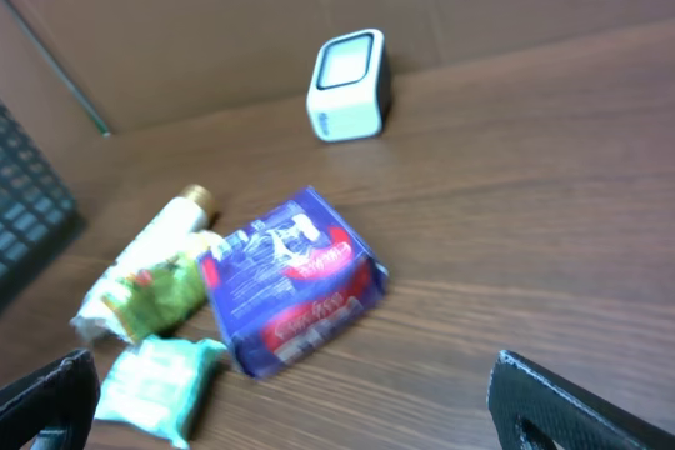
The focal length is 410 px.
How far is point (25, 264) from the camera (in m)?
0.581
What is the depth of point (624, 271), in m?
0.261
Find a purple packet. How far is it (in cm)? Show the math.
Position in the image: (293, 273)
Edges: (219, 325), (360, 237)
Size in pixels = √((360 − 219)² + (325 − 237)²) = 166 px
Actual size ≈ 12.2 cm
Distance = focal length × actual size ÷ size in pixels = 410 × 12.2 ÷ 166 = 30.1 cm
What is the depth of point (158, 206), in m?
0.604
